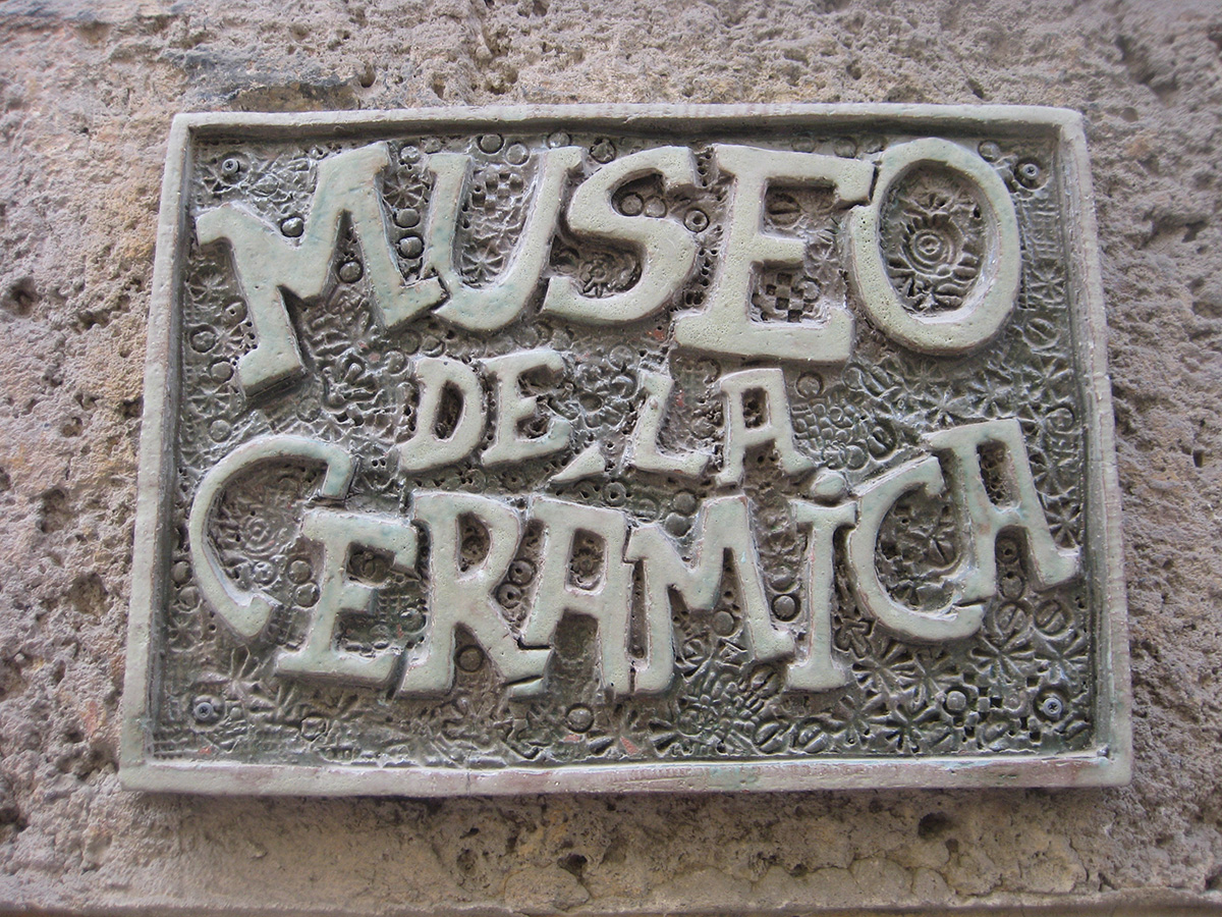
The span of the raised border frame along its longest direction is 15.4 inches.
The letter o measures 2.8 inches across.
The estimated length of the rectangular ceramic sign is 15.7 inches.
